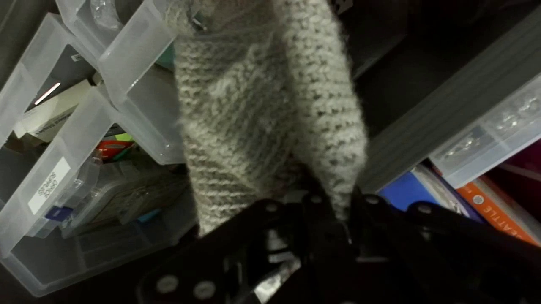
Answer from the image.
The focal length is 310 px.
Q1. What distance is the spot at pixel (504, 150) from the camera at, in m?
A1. 0.164

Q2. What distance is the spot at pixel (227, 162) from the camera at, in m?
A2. 0.153

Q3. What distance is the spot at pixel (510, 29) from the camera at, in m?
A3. 0.147

